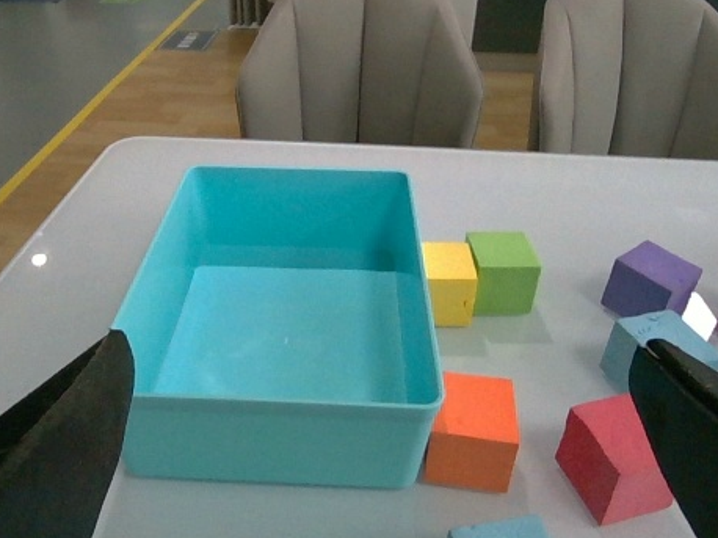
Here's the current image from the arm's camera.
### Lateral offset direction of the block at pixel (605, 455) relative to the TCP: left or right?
right

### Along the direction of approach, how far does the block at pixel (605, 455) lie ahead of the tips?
20.2 centimeters

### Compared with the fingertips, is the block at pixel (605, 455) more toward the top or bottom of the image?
bottom

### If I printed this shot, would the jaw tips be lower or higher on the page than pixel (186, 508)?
higher

